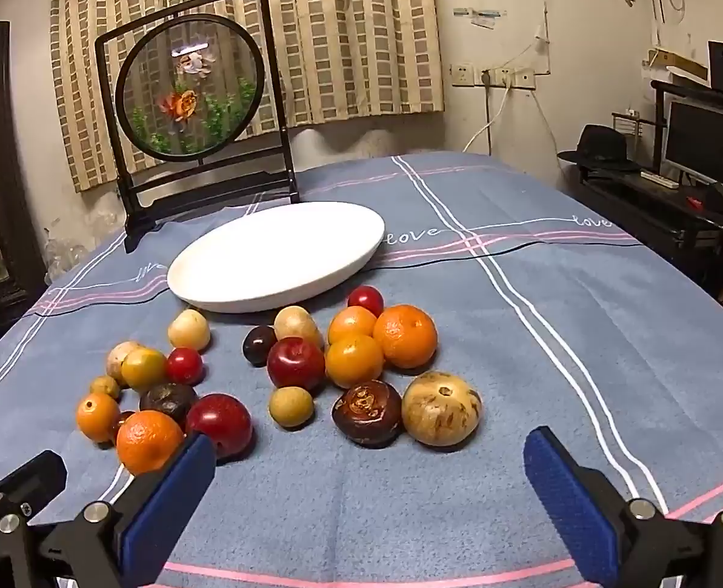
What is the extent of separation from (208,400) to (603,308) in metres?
0.319

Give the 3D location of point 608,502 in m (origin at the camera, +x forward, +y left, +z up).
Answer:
(0.062, -0.057, -0.047)

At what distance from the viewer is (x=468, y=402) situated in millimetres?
190

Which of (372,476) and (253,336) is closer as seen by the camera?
(372,476)

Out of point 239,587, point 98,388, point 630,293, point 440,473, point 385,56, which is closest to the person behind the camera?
point 239,587

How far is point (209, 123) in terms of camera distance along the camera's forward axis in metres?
0.618

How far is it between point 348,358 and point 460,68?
1.313m

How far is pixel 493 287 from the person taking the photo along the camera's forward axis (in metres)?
0.332

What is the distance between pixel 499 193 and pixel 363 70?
32.40 inches

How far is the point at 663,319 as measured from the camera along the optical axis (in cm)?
25.1

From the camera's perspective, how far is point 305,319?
10.68 inches

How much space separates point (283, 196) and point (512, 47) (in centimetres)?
109.6

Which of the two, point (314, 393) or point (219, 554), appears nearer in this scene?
point (219, 554)

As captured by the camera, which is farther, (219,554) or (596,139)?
(596,139)

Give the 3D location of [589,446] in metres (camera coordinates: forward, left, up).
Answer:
(0.170, -0.129, -0.084)

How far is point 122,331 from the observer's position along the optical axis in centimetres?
35.5

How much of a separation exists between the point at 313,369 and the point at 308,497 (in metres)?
0.085

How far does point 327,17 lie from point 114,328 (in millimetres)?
1126

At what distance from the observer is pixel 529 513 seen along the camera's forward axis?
142mm

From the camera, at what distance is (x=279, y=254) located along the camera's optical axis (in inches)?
17.85

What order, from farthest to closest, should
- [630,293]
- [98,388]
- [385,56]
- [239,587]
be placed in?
1. [385,56]
2. [630,293]
3. [98,388]
4. [239,587]

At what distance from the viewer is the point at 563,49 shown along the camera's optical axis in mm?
1082

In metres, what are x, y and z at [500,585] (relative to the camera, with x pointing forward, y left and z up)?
(0.112, -0.058, -0.121)
